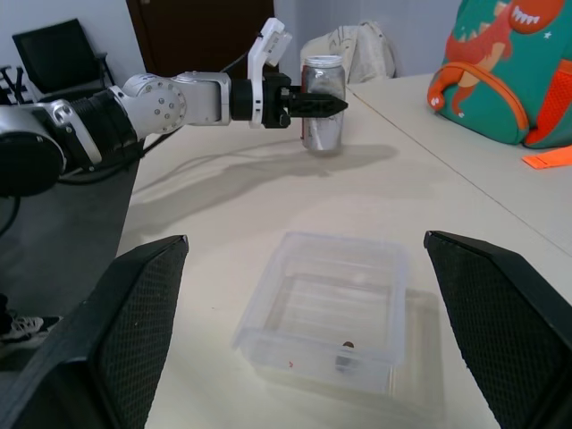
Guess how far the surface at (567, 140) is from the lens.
45.8 cm, roughly.

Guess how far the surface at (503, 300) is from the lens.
6.9 cm, roughly.

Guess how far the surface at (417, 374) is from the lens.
23.4 cm, roughly.

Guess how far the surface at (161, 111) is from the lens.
36.7 cm, roughly.

